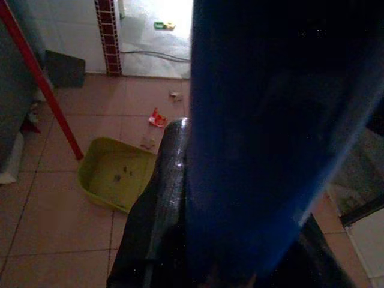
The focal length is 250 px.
Q1. Find the difference in distance from the camera, the spot at (33, 22) versus the spot at (227, 19). Answer in a sentence.
A1. Taking the spot at (227, 19) as the reference, the spot at (33, 22) is farther away by 37.7 in.

Q2. Would you say the spot at (215, 146) or the yellow-green dustpan at (117, 174) is farther from the camera? Answer in a sentence.
A2. Of the spot at (215, 146) and the yellow-green dustpan at (117, 174), the camera is farther from the yellow-green dustpan at (117, 174).

Q3. Camera-to-spot at (15, 233) range? Answer in a sentence.
A3. Seen from the camera, the spot at (15, 233) lies at a depth of 30.3 in.

